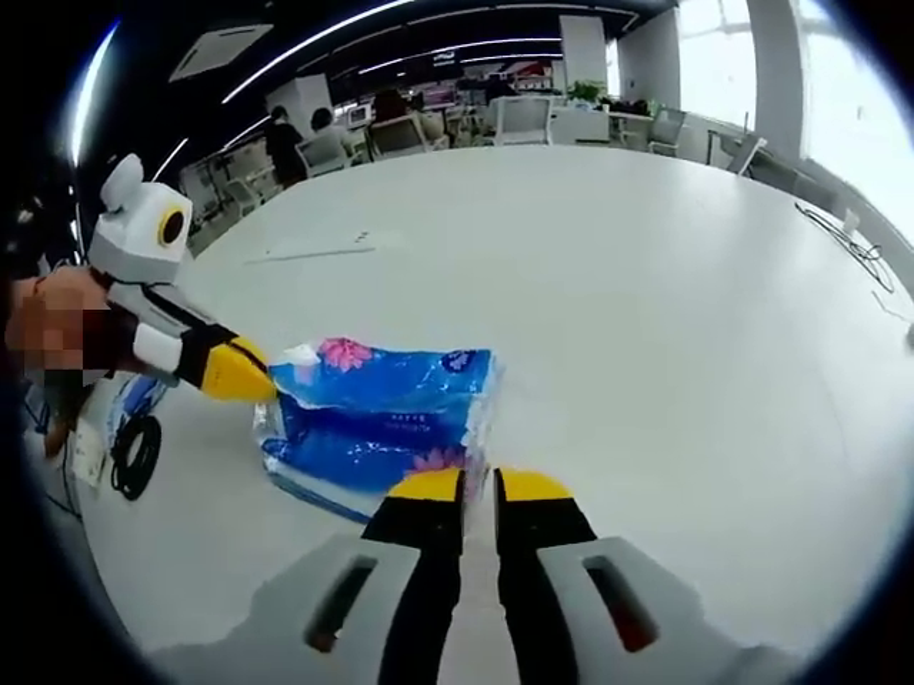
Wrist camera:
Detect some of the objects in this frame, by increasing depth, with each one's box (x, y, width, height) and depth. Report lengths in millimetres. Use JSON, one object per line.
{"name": "office chair", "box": [623, 107, 63, 50], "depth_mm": 1785}
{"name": "office chair", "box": [490, 97, 63, 49], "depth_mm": 1811}
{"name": "office chair", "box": [368, 113, 63, 47], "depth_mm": 1848}
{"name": "office chair", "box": [226, 178, 35, 40], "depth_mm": 2246}
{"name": "green potted plant", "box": [567, 80, 36, 27], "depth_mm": 2302}
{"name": "office chair", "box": [298, 134, 52, 44], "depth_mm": 2305}

